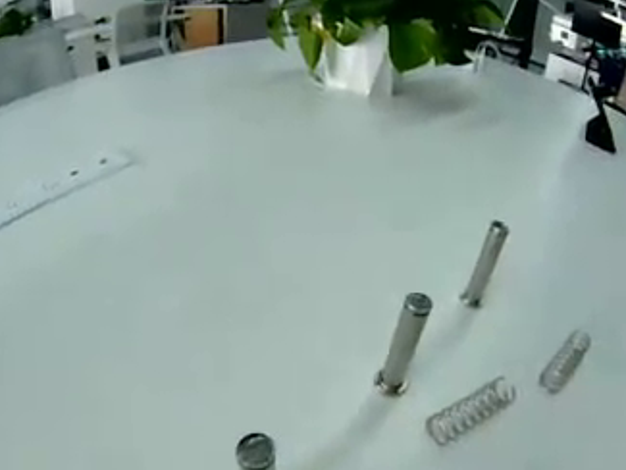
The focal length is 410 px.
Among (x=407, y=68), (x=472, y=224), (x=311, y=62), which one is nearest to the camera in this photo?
(x=472, y=224)

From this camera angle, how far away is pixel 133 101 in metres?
0.602

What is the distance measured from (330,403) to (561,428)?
0.129 m

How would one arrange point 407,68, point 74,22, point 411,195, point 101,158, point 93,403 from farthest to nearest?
point 74,22 > point 407,68 > point 101,158 > point 411,195 > point 93,403

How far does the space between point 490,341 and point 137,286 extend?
0.220 m

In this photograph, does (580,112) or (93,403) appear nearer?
(93,403)

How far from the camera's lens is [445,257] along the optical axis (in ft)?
0.938

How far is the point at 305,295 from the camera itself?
0.242m

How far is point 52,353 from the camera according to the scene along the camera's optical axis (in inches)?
7.44

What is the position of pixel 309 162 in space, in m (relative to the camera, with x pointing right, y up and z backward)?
(-0.003, 0.072, -0.401)

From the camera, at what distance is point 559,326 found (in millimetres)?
236

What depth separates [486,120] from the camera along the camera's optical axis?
625 mm

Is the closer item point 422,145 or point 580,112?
point 422,145

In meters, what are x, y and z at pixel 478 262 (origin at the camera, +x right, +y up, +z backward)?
(0.100, -0.014, -0.231)

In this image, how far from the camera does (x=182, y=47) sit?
152.88 inches

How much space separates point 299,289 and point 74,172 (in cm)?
29.8

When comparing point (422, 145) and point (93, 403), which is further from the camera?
point (422, 145)

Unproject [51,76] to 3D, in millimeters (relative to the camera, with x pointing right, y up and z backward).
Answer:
(-628, 432, -812)

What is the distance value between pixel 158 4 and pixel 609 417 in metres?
3.556

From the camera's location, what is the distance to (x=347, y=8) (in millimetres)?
530

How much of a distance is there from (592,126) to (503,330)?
81.0 cm

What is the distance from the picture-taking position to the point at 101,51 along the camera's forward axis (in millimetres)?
2582

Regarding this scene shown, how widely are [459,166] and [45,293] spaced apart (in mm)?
413
